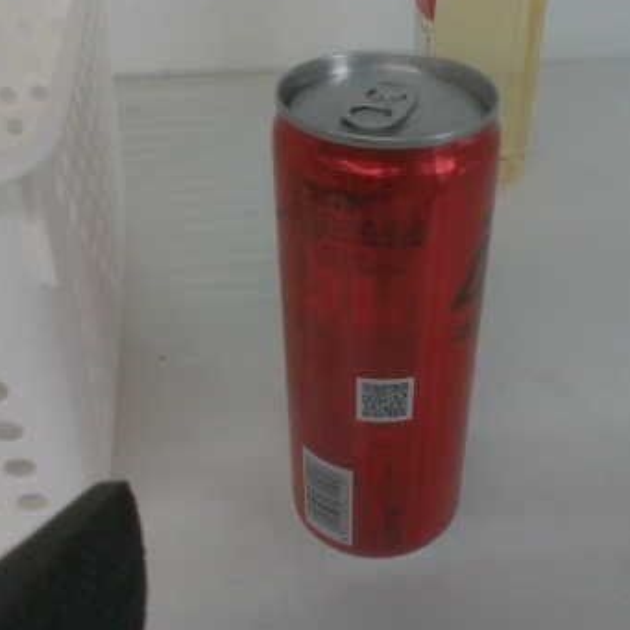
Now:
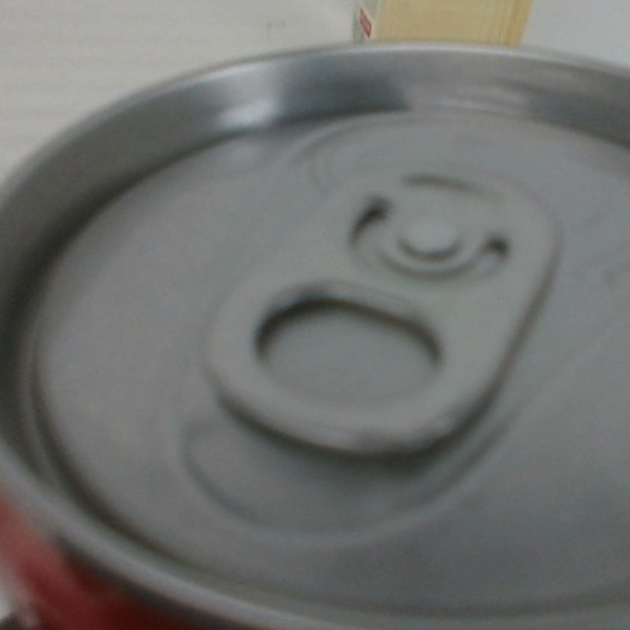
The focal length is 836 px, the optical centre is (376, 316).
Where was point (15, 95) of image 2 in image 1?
[186, 193]
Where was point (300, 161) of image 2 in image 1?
hidden
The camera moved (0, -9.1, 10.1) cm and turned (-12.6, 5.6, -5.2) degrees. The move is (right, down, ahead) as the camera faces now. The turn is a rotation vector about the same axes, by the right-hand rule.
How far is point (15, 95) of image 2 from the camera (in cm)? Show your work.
Match in image 1: (186, 193)
Lens distortion: small
Corrected for the turn = (186, 193) rotated by (12.6, -5.6, 5.2) degrees = (105, -34)
Disparity in y = -34 - 95 = -129 px
Pixels from centre = -34 - 316 = -350 px
Depth = (focal length × move down - pixels from centre × move ahead) / disparity = (836 × (-9.1) - (-350) × 10.1) / (-129) = (-7607.6 - (-3535)) / (-129) = -4072.6 / (-129) = 31.6 cm
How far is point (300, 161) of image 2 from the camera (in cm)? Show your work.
Match in image 1: hidden, so can't triangulate
Depth by eye ≈ 19.7 cm
